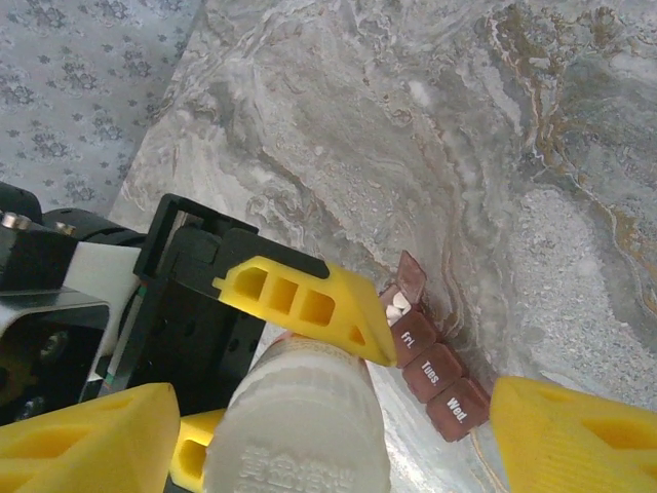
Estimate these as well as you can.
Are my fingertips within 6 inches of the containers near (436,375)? No
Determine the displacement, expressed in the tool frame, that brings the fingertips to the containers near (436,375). Right: 0.074 meters, down: 0.127 meters, forward: 0.144 meters
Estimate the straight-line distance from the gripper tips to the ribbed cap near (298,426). About 0.012 meters
